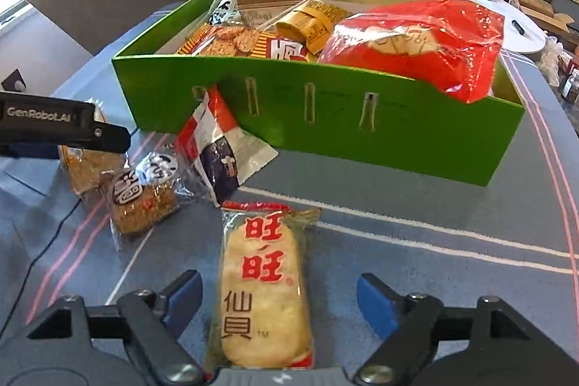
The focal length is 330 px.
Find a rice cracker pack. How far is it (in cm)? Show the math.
Position in the image: (263, 290)
Edges: (218, 284), (305, 288)
Size in pixels = √((305 − 218)² + (288 − 284)²) = 87 px
Actual size ≈ 3.6 cm
Depth = focal length × actual size ÷ size in pixels = 330 × 3.6 ÷ 87 = 13.7 cm
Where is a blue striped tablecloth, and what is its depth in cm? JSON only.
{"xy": [433, 214], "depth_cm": 18.9}
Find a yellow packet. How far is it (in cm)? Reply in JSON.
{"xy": [312, 19], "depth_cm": 23.2}
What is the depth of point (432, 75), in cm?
15.0
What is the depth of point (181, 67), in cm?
19.8
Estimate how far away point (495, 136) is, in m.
0.168
